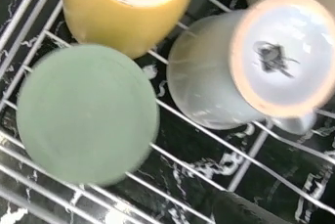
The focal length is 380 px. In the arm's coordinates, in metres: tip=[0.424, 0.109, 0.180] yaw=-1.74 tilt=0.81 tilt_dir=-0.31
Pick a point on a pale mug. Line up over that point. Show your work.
Pale mug: at (280, 52)
Spot straight below the gripper: (78, 163)
Gap right in the picture ≈ 0.104 m
Gap up in the picture ≈ 0.073 m
Picture right, in the arm's axes = (cos(yaw), sin(yaw)) = (cos(-1.74), sin(-1.74)) = (-0.168, -0.986)
Picture up, in the arm's axes = (-sin(yaw), cos(yaw)) = (0.986, -0.168)
Move = gap right * picture right + gap up * picture up = 0.104 * (-0.168, -0.986) + 0.073 * (0.986, -0.168) = (0.055, -0.115) m
Goal = tip + move = (0.424, 0.109) + (0.055, -0.115) = (0.479, -0.006) m
Length of the move = sqrt(0.055^2 + (-0.115)^2) = 0.127 m
Lined up before the move (within 0.02 m)? 0.127 >= 0.02, so no
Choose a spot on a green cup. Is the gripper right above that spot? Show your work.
Green cup: at (87, 114)
Spot straight below the gripper: (78, 163)
Gap right in the picture ≈ -0.007 m, after correcting for the viewing angle (in raw pixels, the point is right of the landing spot)
Gap up in the picture ≈ 0.034 m
Picture right, in the arm's axes = (cos(yaw), sin(yaw)) = (cos(-1.74), sin(-1.74)) = (-0.168, -0.986)
Picture up, in the arm's axes = (-sin(yaw), cos(yaw)) = (0.986, -0.168)
Move = gap right * picture right + gap up * picture up = -0.007 * (-0.168, -0.986) + 0.034 * (0.986, -0.168) = (0.035, 0.001) m
Goal = tip + move = (0.424, 0.109) + (0.035, 0.001) = (0.459, 0.110) m
Length of the move = sqrt(0.035^2 + 0.001^2) = 0.035 m
Lined up (within 0.02 m)? 0.035 >= 0.02, so no
